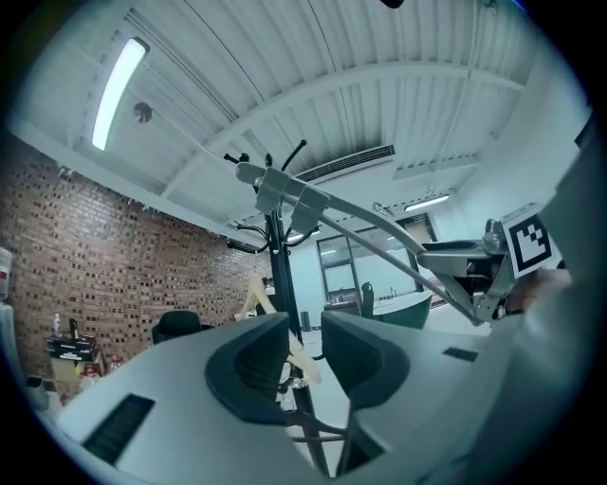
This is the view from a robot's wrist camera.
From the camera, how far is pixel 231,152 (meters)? 1.940m
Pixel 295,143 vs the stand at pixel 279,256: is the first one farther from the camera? Yes
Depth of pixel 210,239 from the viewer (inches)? 130.3in
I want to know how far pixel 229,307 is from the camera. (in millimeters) 3346mm
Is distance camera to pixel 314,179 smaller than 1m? No
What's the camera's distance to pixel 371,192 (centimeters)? 363.2cm
